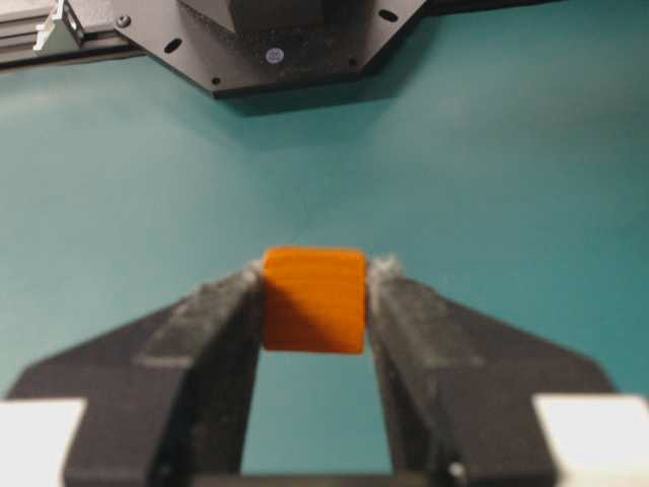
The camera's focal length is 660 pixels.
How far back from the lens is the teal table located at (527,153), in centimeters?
32.7
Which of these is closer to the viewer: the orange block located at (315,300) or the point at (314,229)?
orange block located at (315,300)
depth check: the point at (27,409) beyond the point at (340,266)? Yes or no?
no
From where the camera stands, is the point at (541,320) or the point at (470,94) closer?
point at (541,320)
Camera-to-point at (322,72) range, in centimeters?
33.0
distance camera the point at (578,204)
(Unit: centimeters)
31.3
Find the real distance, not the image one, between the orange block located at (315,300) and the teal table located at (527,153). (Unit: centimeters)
21.7
